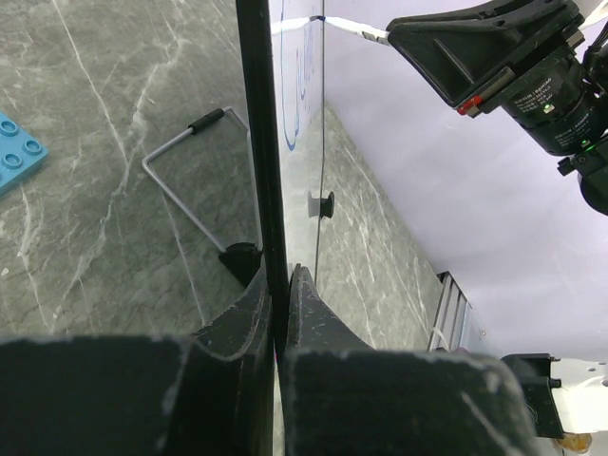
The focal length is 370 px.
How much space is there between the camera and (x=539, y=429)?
386 millimetres

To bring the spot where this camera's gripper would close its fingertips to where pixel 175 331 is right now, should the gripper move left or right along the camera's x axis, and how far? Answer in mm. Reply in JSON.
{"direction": "left", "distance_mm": 88}

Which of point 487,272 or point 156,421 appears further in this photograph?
point 487,272

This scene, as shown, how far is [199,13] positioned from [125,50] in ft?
0.492

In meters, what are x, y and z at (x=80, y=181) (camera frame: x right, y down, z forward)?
(-0.160, -0.035, 0.264)

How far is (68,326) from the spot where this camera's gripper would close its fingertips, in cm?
16.2

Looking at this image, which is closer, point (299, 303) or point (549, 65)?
point (299, 303)

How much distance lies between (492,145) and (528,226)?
15.0 centimetres

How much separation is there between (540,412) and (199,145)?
44.4 centimetres

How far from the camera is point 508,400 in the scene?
1.28 inches

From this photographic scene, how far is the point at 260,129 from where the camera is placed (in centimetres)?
7.9

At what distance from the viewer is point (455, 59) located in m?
0.292

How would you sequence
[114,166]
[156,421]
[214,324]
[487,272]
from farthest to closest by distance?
[487,272] → [114,166] → [214,324] → [156,421]

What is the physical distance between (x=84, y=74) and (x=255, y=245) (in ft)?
0.659

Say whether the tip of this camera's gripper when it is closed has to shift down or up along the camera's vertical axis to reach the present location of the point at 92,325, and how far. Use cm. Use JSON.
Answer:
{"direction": "down", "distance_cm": 4.3}

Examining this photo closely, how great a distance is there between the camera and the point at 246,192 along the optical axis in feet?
1.274

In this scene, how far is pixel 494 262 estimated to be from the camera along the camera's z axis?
2.162 feet

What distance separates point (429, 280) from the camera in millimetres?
640

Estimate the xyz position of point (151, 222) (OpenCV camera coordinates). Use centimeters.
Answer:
(-12.0, -0.6, 29.3)

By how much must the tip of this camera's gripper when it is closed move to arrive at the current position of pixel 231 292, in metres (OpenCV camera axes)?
(-0.056, 0.036, 0.175)

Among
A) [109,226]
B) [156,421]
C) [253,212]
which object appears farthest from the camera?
[253,212]

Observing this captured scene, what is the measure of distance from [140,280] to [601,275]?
0.679m

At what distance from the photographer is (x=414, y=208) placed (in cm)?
67.0

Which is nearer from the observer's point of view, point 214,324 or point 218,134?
point 214,324

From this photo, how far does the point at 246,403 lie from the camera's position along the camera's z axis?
55mm

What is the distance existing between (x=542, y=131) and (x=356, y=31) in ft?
0.614

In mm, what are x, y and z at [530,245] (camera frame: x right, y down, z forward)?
(382, 25, 618)
